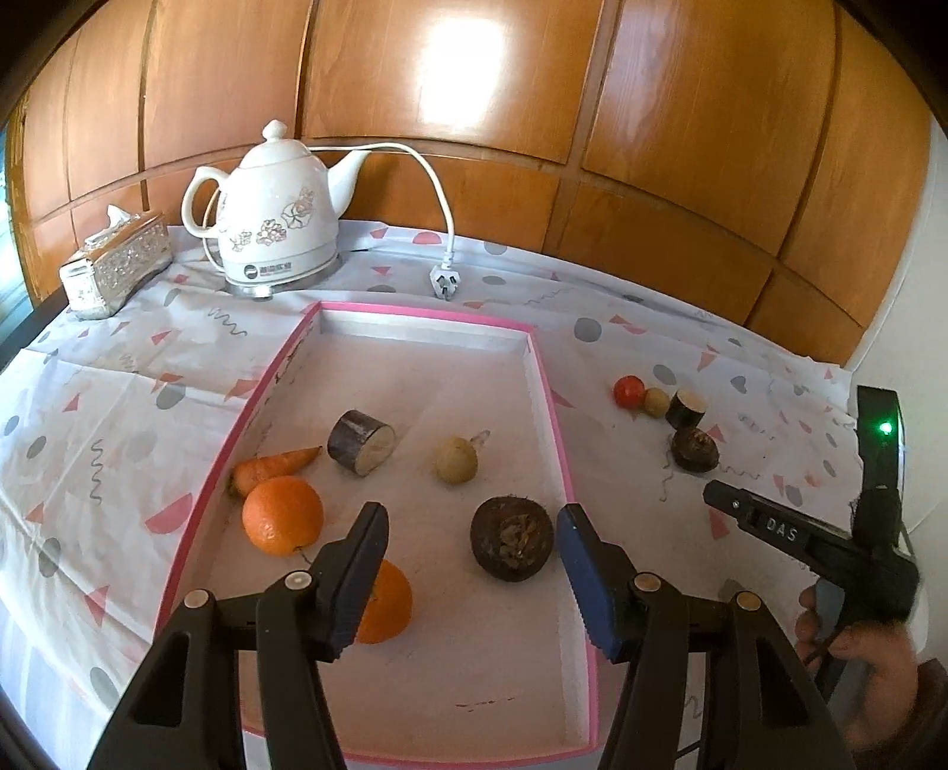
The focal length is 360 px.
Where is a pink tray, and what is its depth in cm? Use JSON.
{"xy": [489, 680], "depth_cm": 13.1}
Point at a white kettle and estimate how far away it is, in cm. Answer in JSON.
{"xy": [281, 207], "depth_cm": 28.5}
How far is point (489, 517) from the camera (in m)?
0.172
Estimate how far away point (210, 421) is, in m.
0.209
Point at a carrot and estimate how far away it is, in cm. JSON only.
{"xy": [252, 471], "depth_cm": 16.6}
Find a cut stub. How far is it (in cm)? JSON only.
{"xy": [360, 442], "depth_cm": 18.3}
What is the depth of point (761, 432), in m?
0.324
